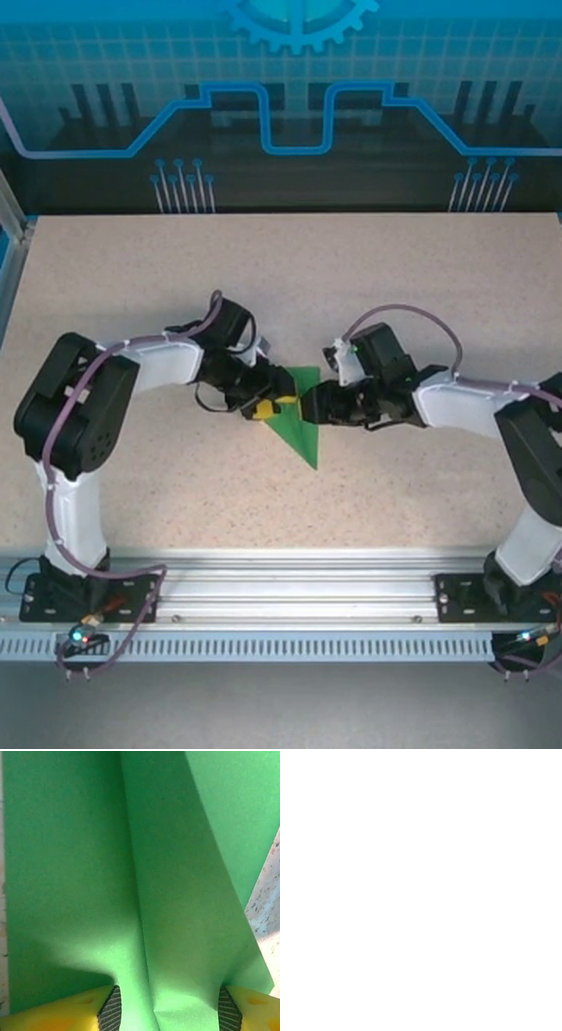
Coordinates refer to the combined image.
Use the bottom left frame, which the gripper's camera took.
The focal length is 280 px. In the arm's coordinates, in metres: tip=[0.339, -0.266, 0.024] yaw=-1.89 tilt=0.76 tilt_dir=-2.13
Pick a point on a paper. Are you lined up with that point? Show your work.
Paper: pixel (80, 868)
Going straight down, the gripper lands at: (152, 982)
Offset right in the picture ≈ -0.015 m
Offset up in the picture ≈ 0.051 m
Picture right, in the arm's axes = (cos(yaw), sin(yaw)) = (cos(-1.89), sin(-1.89)) = (-0.314, -0.949)
Picture up, in the arm's axes = (-sin(yaw), cos(yaw)) = (0.949, -0.314)
Move = offset right · picture right + offset up · picture up = -0.015 · (-0.314, -0.949) + 0.051 · (0.949, -0.314) = (0.053, -0.002) m
New position = tip + move = (0.339, -0.266) + (0.053, -0.002) = (0.392, -0.268) m
Distance to move = √(0.053² + (-0.002)²) = 0.053 m
Lined up (within 0.02 m)? 0.053 ≥ 0.02, so no
